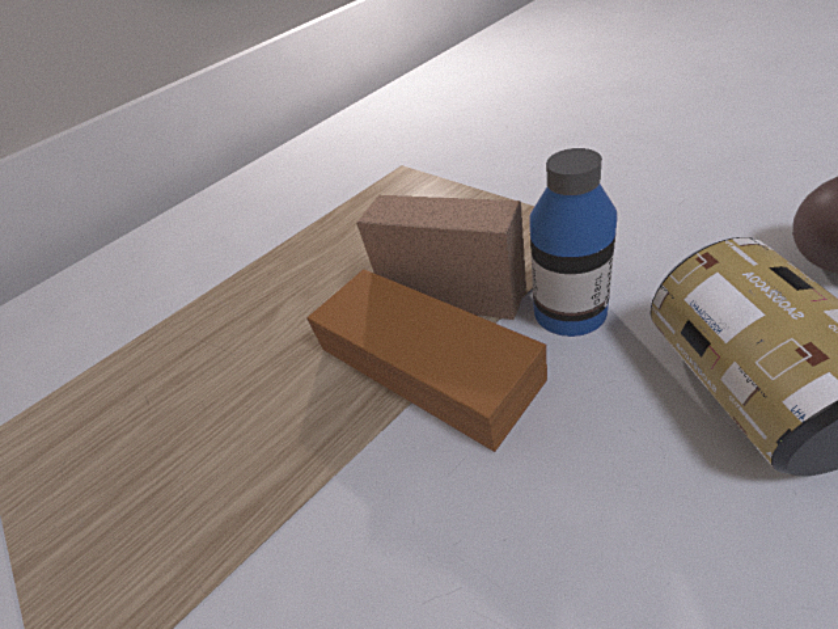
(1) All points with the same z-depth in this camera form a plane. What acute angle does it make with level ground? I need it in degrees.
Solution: 47
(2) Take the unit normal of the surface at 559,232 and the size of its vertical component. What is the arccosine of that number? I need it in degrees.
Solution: 62
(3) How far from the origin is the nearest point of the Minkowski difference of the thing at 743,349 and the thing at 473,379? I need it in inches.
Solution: 3
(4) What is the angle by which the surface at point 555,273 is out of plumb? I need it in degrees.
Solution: 0
